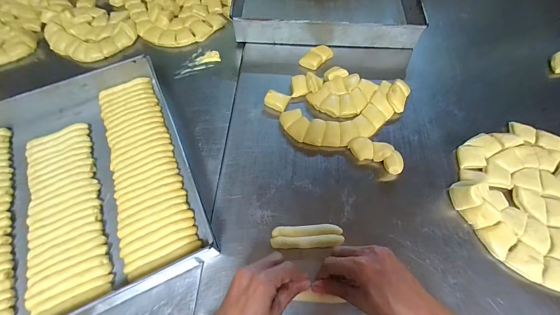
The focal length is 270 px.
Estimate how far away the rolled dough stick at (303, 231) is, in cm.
39.7
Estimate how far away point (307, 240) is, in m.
0.384
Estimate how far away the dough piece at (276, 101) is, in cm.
51.3
